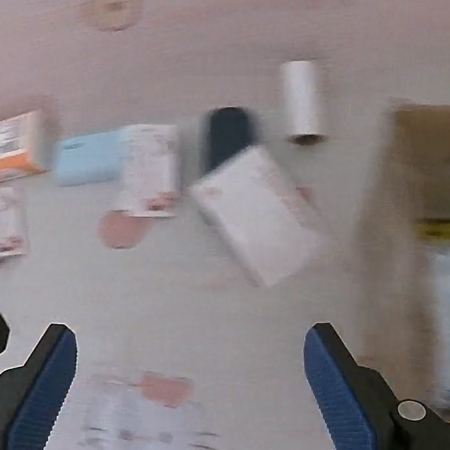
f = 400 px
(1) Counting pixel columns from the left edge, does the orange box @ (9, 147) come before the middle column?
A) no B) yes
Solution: B)
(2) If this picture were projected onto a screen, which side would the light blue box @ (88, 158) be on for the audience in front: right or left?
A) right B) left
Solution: B)
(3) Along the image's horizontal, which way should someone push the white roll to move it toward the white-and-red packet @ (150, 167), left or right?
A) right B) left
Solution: B)
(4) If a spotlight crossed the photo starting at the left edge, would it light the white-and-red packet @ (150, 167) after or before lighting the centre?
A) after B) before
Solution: B)
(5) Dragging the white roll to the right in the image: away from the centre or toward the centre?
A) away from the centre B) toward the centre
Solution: A)
